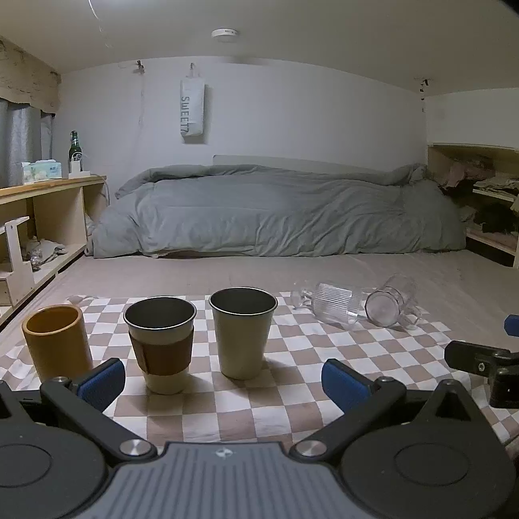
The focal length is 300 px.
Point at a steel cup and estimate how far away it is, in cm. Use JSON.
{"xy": [243, 331], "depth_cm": 34.2}
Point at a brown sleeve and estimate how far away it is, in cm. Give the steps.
Pixel: (164, 359)
Edge pixels: (135, 356), (191, 351)
Size in the image = √((191 - 135)² + (356 - 351)²) = 56 px
True size ≈ 6.4 cm
Distance from the camera = focal length × true size / size in the image = 300 × 6.4 / 56 = 34.3 cm
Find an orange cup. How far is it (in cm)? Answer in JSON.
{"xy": [56, 339], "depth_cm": 25.8}
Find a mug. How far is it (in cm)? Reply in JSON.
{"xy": [388, 306], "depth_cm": 47.7}
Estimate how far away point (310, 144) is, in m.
1.429
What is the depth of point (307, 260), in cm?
113.3
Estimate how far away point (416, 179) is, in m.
1.456
